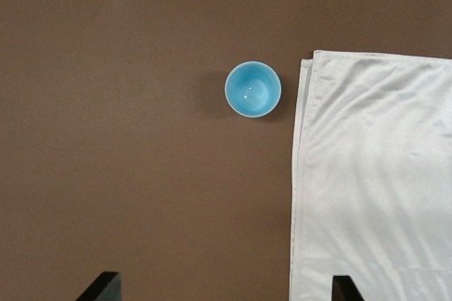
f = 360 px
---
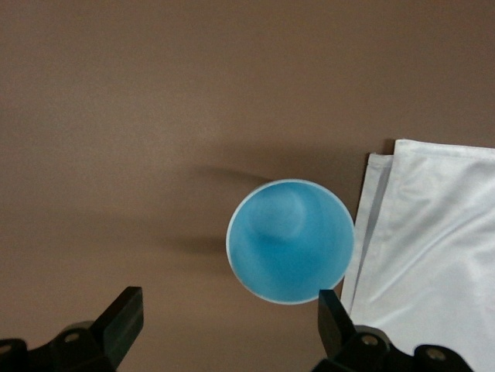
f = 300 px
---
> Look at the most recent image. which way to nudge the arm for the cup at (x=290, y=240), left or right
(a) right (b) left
(a)
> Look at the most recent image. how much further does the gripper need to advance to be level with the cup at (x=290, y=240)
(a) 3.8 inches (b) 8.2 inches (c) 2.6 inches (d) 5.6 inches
(a)
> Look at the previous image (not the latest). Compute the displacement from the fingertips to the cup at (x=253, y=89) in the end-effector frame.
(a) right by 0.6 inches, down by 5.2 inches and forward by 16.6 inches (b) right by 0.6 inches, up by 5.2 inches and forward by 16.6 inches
(b)
